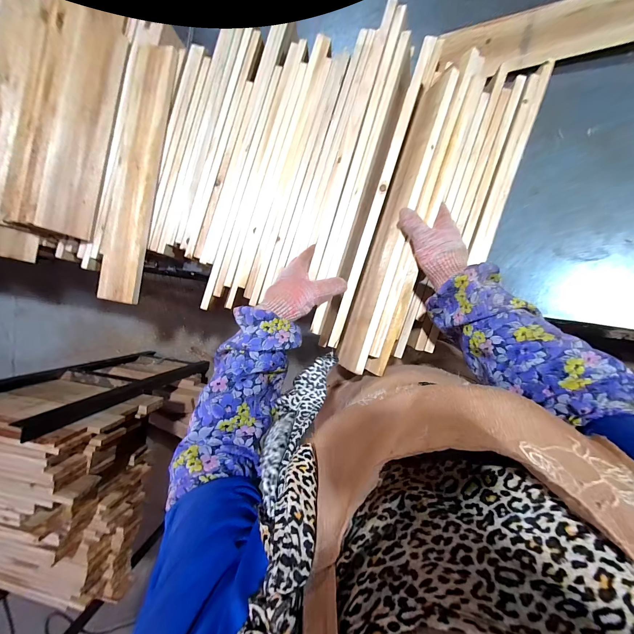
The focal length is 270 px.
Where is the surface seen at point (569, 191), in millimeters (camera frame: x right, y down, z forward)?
(508, -253, 546)

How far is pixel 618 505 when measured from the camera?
0.483ft

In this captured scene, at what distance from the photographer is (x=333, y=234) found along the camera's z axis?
43.3 cm

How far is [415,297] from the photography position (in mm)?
494

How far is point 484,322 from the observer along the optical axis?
35.6cm

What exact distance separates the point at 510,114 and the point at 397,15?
0.819 feet

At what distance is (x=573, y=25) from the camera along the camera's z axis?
18.62 inches

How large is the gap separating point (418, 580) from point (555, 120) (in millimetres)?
781

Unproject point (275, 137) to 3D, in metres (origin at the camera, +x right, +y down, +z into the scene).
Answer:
(-0.079, -0.340, 0.513)

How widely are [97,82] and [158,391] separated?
91.9 centimetres

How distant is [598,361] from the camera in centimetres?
28.8

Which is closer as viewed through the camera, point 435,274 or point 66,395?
point 435,274

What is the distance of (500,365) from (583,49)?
626 millimetres

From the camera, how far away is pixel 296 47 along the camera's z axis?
19.87 inches

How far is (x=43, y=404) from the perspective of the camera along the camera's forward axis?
72.8cm

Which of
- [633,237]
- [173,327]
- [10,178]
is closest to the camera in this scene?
[10,178]

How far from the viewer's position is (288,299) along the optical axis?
1.300ft

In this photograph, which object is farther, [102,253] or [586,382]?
[102,253]

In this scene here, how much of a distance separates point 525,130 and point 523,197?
0.418 feet

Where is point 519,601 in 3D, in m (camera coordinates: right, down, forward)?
(0.095, 0.134, 0.128)

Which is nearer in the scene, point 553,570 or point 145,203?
point 553,570

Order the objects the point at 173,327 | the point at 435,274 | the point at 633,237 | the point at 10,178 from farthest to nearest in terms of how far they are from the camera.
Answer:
the point at 173,327
the point at 633,237
the point at 10,178
the point at 435,274

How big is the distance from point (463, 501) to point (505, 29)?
0.749 m
